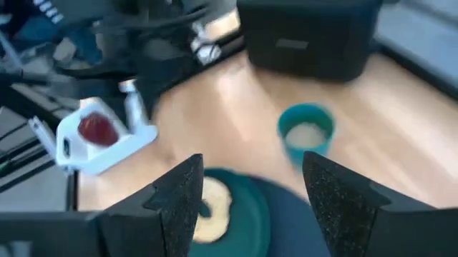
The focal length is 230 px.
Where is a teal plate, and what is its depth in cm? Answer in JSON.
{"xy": [244, 242], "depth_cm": 35.3}
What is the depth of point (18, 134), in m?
0.666
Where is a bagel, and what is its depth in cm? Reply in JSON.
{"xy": [210, 229], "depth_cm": 36.8}
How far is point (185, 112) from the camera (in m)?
0.553
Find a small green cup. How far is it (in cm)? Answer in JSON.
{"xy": [303, 113], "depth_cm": 36.0}
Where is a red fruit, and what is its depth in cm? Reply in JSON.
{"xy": [96, 128], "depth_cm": 50.1}
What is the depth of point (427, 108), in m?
0.392
